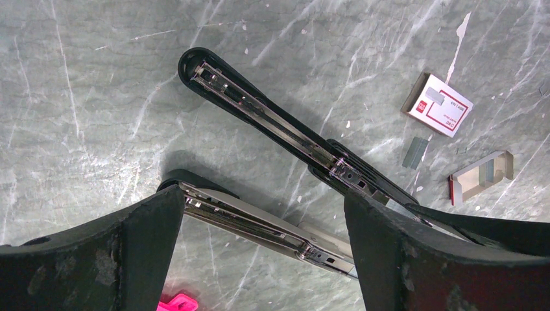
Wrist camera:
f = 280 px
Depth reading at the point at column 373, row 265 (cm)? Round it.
It's 10 cm away.
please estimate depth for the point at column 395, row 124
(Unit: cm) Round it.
That's 27 cm.
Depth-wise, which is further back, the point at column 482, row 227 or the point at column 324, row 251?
The point at column 324, row 251.
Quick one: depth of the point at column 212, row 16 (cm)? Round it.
Somewhere near 19 cm.
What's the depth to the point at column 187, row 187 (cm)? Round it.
Looks like 20 cm.
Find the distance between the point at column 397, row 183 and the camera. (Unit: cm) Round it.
30 cm, roughly.
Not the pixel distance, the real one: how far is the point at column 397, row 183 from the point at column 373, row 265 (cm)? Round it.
Estimated: 22 cm.
